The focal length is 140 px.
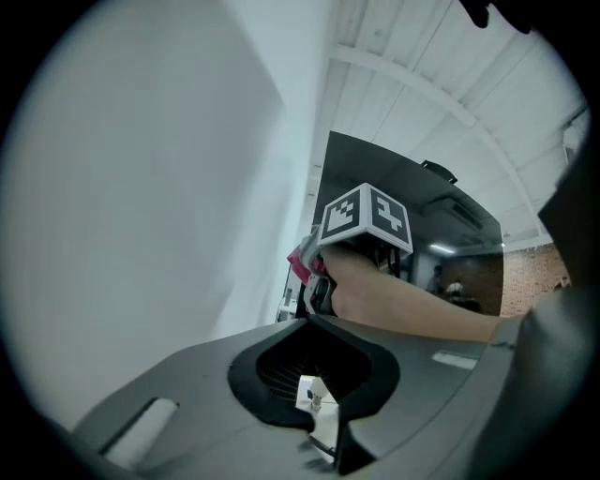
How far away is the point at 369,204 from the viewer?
12.9 centimetres

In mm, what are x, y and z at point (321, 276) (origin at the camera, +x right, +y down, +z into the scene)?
(24, 44, 181)

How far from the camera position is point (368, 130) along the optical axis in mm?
1299

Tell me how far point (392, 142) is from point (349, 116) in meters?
0.613

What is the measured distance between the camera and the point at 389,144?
4.525 feet

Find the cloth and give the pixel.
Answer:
(299,267)

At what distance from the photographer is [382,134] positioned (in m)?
1.285

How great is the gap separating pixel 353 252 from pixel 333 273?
34mm

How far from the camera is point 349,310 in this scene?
5.04 inches

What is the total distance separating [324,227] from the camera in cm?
16.7

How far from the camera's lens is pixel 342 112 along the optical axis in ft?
3.872

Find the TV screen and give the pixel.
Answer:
(458, 234)

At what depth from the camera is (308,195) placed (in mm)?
3136

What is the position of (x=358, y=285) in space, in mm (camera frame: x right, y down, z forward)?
(54, 42, 130)
